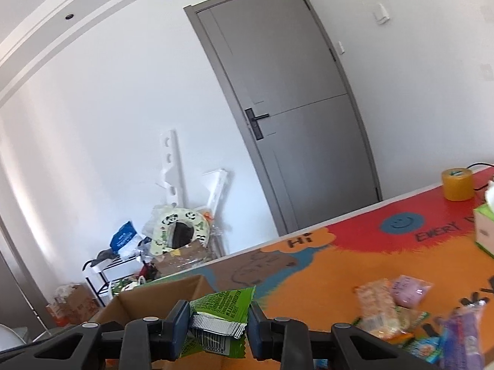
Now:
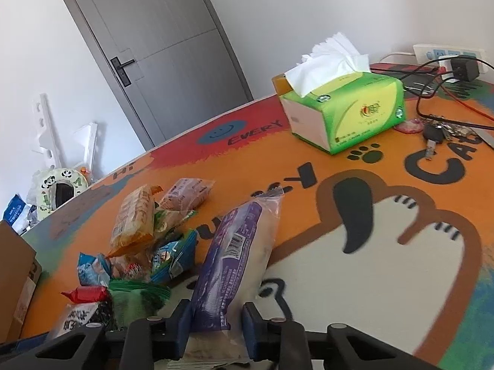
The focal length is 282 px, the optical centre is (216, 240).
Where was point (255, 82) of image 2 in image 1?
[381, 156]
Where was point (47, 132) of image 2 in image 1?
[174, 170]
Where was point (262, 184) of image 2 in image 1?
[463, 291]
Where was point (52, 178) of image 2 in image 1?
[174, 216]
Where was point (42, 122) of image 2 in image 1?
[169, 158]
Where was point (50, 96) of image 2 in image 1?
[179, 134]
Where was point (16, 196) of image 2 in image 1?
[129, 222]
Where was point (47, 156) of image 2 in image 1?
[169, 192]
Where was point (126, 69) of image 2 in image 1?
[260, 122]
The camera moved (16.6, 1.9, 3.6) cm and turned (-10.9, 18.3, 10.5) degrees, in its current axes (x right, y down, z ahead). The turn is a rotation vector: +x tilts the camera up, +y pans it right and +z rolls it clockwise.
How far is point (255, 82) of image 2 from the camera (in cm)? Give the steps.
Match in image 1: (381, 156)
Lens distortion: too large to triangulate
Depth: about 161.8 cm
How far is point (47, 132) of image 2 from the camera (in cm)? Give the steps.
Match in image 1: (174, 170)
Lens distortion: too large to triangulate
Depth: about 153.8 cm
